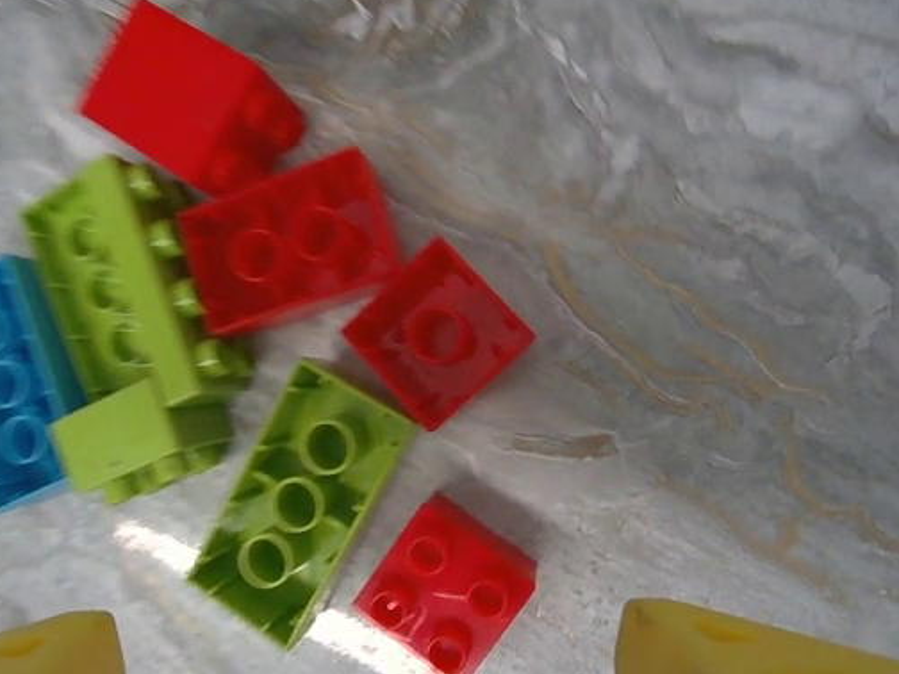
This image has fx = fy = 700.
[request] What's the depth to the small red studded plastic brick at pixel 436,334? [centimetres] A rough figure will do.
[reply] 16 centimetres
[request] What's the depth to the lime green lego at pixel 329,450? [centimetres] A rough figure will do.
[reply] 17 centimetres
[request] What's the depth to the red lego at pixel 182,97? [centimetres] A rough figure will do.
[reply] 16 centimetres
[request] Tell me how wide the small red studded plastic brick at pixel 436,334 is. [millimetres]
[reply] 31 millimetres
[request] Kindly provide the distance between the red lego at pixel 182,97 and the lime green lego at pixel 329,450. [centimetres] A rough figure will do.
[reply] 9 centimetres
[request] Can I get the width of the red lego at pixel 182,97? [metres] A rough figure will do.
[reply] 0.03 metres
